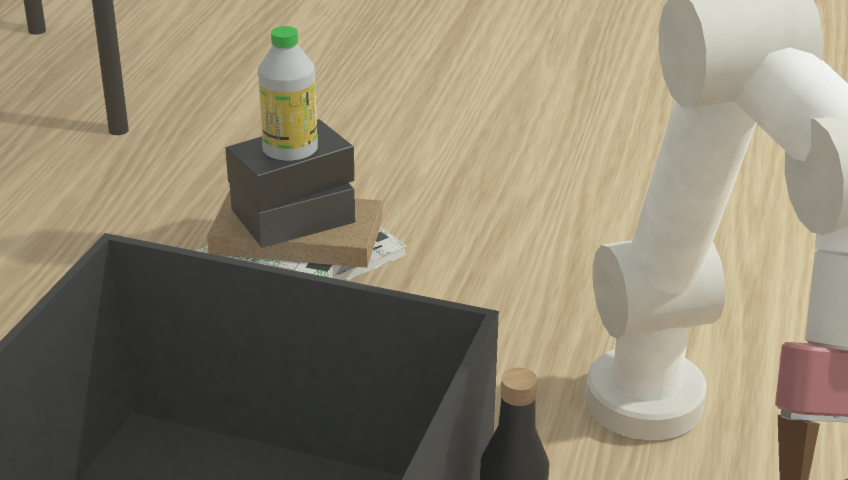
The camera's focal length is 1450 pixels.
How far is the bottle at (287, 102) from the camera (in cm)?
166.8
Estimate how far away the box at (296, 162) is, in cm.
171.1
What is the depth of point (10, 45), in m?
2.272
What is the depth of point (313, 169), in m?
1.673
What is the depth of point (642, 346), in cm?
145.7
